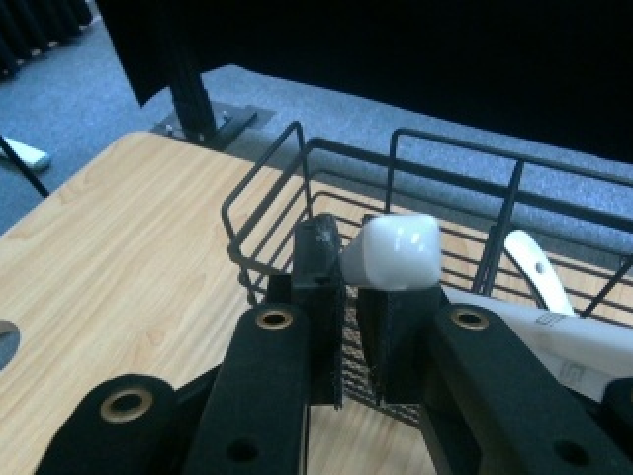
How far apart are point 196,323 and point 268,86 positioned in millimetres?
1511

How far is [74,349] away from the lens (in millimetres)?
295

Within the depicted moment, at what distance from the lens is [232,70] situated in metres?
1.75

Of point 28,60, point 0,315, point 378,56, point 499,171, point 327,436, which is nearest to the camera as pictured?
point 327,436

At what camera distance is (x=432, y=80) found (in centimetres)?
109.6

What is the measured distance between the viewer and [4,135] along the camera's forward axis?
5.084ft

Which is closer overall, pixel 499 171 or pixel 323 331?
pixel 323 331

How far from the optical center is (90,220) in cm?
37.4

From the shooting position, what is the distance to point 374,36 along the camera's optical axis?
1096mm

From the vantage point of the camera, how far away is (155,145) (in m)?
0.44

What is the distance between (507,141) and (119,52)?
115.5 cm

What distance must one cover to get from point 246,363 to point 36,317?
32.3 cm

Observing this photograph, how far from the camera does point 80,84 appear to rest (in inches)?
68.90

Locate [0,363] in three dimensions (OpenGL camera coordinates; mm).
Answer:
(-223, -89, -296)

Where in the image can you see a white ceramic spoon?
(396,250)

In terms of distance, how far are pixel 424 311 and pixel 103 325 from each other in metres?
0.29

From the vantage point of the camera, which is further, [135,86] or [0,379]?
[135,86]

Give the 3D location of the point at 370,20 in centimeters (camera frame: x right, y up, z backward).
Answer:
(13.5, 54.1, -107.3)
